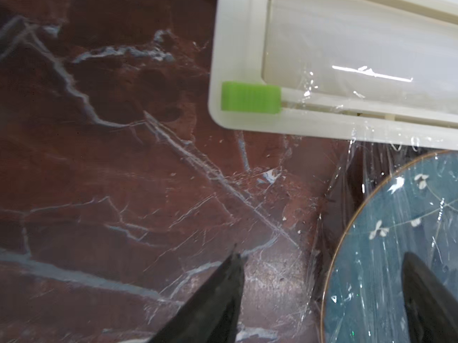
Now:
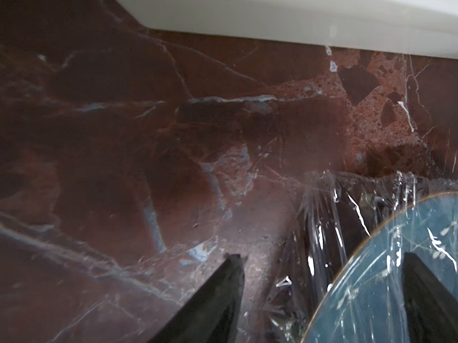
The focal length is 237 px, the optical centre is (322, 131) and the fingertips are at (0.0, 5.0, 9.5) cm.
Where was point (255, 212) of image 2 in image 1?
[307, 154]
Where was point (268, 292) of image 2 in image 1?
[316, 218]
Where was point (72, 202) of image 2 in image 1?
[201, 128]
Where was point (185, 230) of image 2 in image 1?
[261, 158]
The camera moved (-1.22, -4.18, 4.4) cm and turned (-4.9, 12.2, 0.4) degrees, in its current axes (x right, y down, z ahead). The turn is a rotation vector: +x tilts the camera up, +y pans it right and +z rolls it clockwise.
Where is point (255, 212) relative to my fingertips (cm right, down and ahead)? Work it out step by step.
Same point in image 1: (307, 154)
Lens distortion: small
With the camera's turn undone = (307, 154) rotated by (4.9, -12.2, -0.4) degrees = (255, 134)
Disparity in y = 134 - 212 = -78 px
Pixels from centre = 134 - 131 = 3 px
Depth = (focal length * move down - pixels from centre * move ahead) / disparity = (237 * (-4.18) - 3 * 4.4) / (-78) = (-990.66 - 13.2) / (-78) = -1003.86 / (-78) = 12.9 cm
Right of the camera ≈ -3.6 cm
Down from the camera ≈ 4.1 cm
From the fingertips = (right, down, depth) - fingertips = (-3.6, 4.1, 12.9) - (0.0, 5.0, 9.5) = (-3.6, -0.9, 3.4) cm
Would the fingertips close on that exact spot? no
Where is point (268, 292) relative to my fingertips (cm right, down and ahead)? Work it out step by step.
Same point in image 1: (316, 218)
Lens distortion: small
With the camera's turn undone = (316, 218) rotated by (4.9, -12.2, -0.4) degrees = (266, 198)
Disparity in y = 198 - 292 = -94 px
Pixels from centre = 198 - 131 = 67 px
Depth = (focal length * move down - pixels from centre * move ahead) / disparity = (237 * (-4.18) - 67 * 4.4) / (-94) = (-990.66 - 294.8) / (-94) = -1285.46 / (-94) = 13.7 cm
Right of the camera ≈ -3.1 cm
Down from the camera ≈ 8.7 cm
From the fingertips = (right, down, depth) - fingertips = (-3.1, 8.7, 13.7) - (0.0, 5.0, 9.5) = (-3.1, 3.7, 4.2) cm
Would the fingertips close on that exact spot? no
